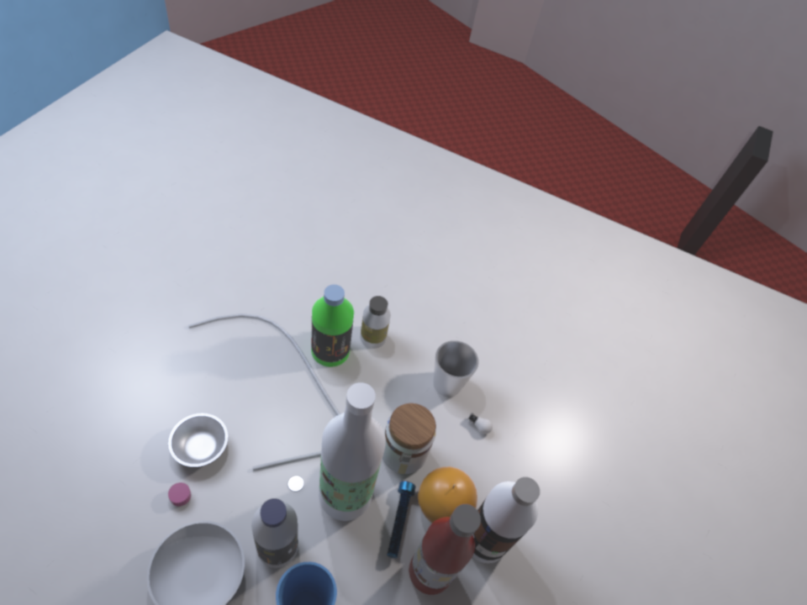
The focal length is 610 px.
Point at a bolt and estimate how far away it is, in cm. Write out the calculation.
Position in the image: (400, 518)
Edge pixels: (393, 557), (408, 481)
Span in the image = √((408 − 393)² + (557 − 481)²) = 77 px
Physical span ≈ 10.3 cm
Depth = focal length × physical span ÷ span in the image = 610 × 10.3 ÷ 77 = 81.6 cm
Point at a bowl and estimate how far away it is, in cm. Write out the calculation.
Position in the image: (196, 565)
Edge pixels: (149, 562), (244, 562)
Span in the image = 244 − 149 = 95 px
Physical span ≈ 11.6 cm
Depth = focal length × physical span ÷ span in the image = 610 × 11.6 ÷ 95 = 74.5 cm
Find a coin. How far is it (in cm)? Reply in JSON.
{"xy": [296, 484], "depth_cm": 87.4}
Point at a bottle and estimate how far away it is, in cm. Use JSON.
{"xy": [375, 323], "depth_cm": 97.2}
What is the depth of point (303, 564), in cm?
71.8
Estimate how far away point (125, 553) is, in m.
0.794
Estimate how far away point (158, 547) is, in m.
0.772
